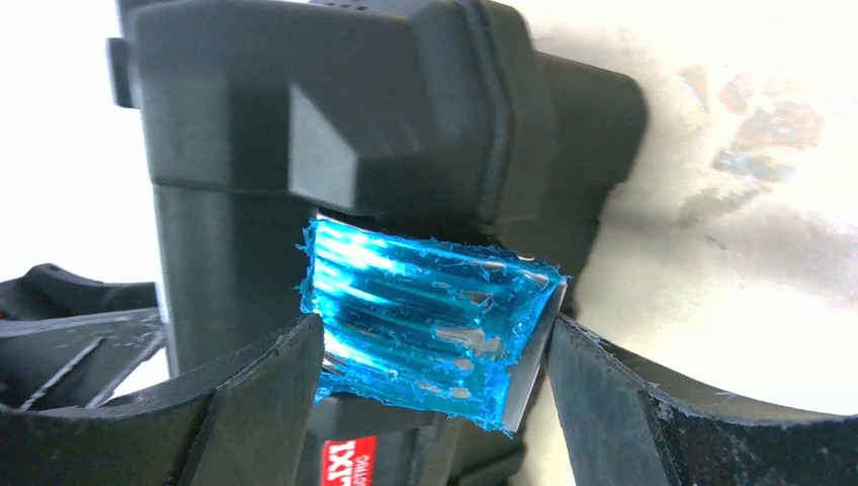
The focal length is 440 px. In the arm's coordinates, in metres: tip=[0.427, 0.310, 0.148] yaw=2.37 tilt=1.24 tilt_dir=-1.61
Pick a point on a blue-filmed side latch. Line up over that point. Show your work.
Blue-filmed side latch: at (425, 315)
Spot straight below the gripper: (431, 326)
Gap right in the picture: about 0.011 m
Gap up in the picture: about 0.006 m
Picture right, in the arm's axes = (cos(yaw), sin(yaw)) = (cos(2.37), sin(2.37)) = (-0.717, 0.697)
Picture up, in the arm's axes = (-sin(yaw), cos(yaw)) = (-0.697, -0.717)
Move = gap right * picture right + gap up * picture up = 0.011 * (-0.717, 0.697) + 0.006 * (-0.697, -0.717) = (-0.012, 0.003) m
Target = tip + move = (0.427, 0.310) + (-0.012, 0.003) = (0.415, 0.313) m
Length of the move = sqrt((-0.012)^2 + 0.003^2) = 0.012 m
Lined up to begin with (within 0.02 m)? 0.012 < 0.02, so yes
